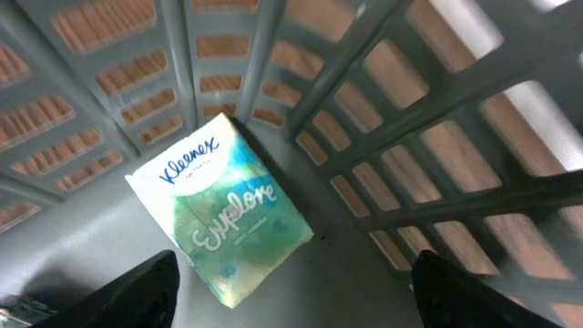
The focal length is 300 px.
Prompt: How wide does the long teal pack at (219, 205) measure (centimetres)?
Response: Around 5.1 centimetres.

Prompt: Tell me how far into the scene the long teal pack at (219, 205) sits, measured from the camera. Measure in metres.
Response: Around 0.135 metres.

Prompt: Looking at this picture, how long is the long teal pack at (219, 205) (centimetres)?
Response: Around 7.3 centimetres.

